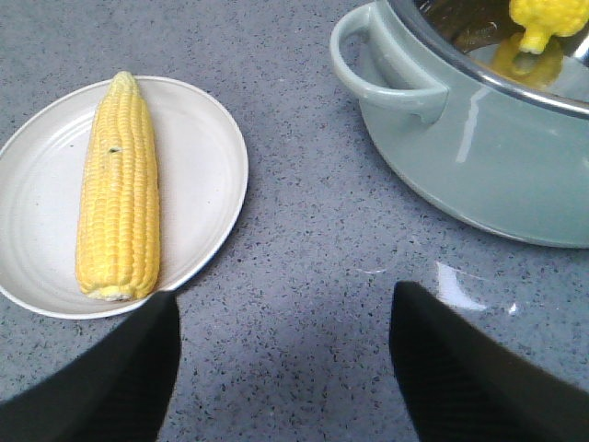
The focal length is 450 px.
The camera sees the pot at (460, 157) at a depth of 24 centimeters.
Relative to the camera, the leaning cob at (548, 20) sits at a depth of 28 centimeters.
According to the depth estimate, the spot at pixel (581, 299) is 28 centimeters from the camera.
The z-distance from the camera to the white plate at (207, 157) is 35 centimeters.
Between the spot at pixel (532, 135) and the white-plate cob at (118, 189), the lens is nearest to the spot at pixel (532, 135).
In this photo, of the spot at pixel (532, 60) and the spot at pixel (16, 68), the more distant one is the spot at pixel (16, 68).
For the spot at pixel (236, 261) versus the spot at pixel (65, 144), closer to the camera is the spot at pixel (236, 261).
